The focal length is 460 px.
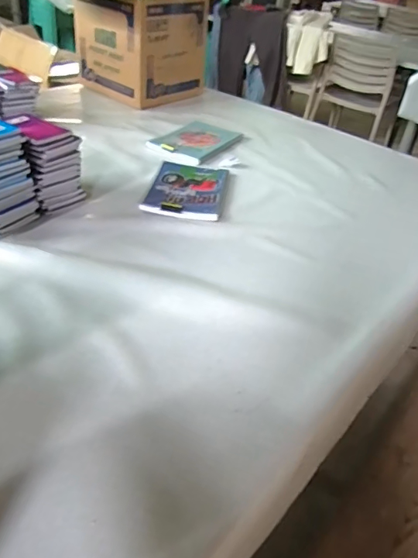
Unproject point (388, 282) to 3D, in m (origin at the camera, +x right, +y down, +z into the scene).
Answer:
(0.286, 0.005, 0.733)

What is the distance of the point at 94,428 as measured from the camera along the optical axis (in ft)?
1.657

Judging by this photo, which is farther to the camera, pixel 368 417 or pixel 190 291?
pixel 368 417

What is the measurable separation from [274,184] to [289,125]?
49.5 centimetres

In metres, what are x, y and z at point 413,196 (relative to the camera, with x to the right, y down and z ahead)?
(0.456, -0.184, 1.018)

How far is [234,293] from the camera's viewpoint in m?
0.699

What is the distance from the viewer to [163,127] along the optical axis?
132.4 cm

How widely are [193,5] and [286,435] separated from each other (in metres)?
1.225

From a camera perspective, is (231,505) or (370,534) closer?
(231,505)

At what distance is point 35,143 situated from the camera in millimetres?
760

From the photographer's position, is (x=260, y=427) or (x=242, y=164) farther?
(x=242, y=164)

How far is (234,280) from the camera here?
0.728 m

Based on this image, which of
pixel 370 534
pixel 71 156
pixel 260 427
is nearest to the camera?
pixel 260 427

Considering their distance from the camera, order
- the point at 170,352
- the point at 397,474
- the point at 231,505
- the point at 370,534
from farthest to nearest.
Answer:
1. the point at 397,474
2. the point at 370,534
3. the point at 170,352
4. the point at 231,505

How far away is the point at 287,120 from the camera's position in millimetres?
1466

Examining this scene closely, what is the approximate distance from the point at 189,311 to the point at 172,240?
0.185 m

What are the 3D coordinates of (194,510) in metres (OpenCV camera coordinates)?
(-0.013, 0.216, 0.441)

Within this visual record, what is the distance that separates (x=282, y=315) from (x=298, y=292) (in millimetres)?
63

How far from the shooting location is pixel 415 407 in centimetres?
133.8

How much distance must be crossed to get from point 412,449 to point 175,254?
935 mm

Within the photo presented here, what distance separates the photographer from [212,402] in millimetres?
542

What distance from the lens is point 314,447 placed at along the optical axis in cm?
55.5

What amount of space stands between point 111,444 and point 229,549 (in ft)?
0.502
